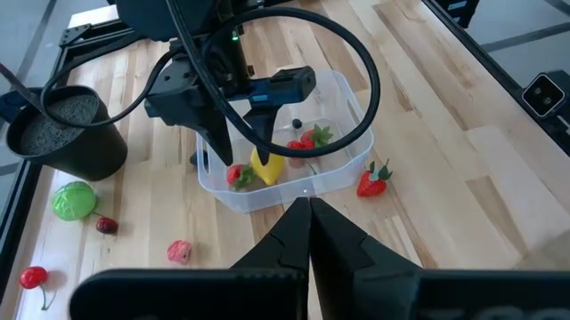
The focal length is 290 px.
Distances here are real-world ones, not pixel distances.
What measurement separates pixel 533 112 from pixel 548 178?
9.5cm

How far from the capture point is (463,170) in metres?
0.353

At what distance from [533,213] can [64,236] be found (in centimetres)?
56.8

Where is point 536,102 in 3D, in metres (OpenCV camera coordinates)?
(0.321, -0.078, 0.367)

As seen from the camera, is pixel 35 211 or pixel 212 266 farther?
pixel 35 211

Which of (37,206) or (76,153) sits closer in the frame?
(76,153)

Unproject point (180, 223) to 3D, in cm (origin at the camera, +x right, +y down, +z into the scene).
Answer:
(-13.5, 7.7, 36.2)

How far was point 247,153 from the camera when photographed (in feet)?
1.337

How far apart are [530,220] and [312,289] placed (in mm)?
251

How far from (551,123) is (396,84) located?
0.198 meters

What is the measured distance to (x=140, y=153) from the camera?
0.431 meters

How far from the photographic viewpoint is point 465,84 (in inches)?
16.74

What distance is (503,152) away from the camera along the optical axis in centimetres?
36.0

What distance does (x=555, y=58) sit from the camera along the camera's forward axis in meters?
1.365

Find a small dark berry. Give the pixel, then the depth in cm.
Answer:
(296, 123), 42.2 cm

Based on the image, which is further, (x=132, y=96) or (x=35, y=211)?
(x=132, y=96)

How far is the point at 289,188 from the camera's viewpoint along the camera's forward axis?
1.101 ft

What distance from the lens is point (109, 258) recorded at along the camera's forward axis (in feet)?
1.143
